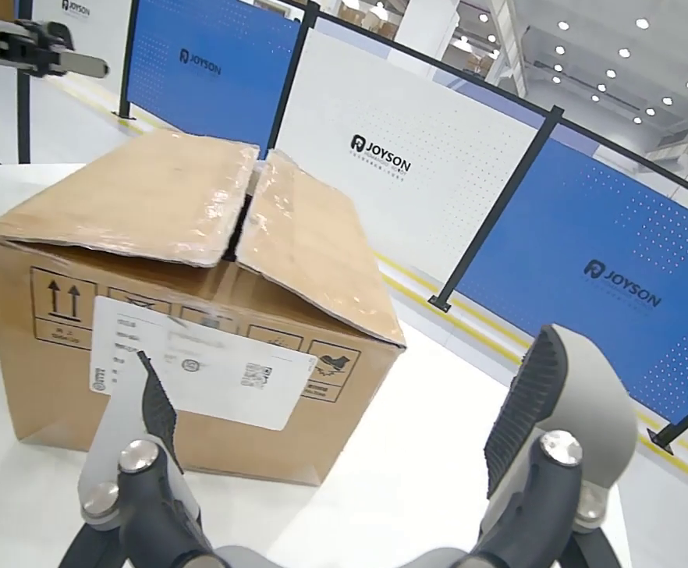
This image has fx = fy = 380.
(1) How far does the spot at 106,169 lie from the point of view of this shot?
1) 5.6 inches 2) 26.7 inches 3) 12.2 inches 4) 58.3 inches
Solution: 3
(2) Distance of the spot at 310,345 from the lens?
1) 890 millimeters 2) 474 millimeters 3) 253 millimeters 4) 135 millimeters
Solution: 3
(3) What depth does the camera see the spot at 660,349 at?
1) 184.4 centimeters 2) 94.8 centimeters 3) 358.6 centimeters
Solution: 1
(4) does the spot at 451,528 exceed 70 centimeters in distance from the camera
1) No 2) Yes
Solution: 1
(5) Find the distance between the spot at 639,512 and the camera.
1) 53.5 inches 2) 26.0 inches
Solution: 1
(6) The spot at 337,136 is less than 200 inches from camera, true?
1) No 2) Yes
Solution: 2
